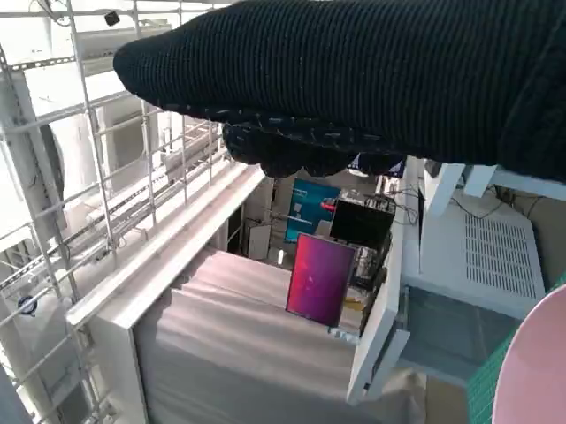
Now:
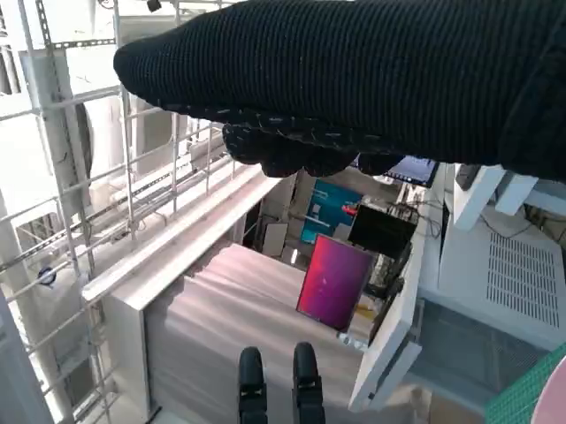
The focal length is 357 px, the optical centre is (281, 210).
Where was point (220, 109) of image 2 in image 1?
on the gripper
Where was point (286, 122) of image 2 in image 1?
on the gripper
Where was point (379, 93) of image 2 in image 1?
on the gripper
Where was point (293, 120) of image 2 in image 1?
on the gripper
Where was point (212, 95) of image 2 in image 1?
on the gripper
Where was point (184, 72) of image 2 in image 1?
on the gripper
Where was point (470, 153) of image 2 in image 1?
on the gripper
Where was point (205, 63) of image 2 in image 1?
on the gripper
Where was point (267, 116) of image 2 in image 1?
on the gripper
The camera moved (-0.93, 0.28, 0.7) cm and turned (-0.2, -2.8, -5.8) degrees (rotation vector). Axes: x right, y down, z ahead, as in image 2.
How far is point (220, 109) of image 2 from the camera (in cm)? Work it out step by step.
In image 1: it moves with the camera, so can't triangulate
Depth ≈ 7.7 cm
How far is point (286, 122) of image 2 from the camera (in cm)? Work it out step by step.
In image 1: it moves with the camera, so can't triangulate
Depth ≈ 7.2 cm
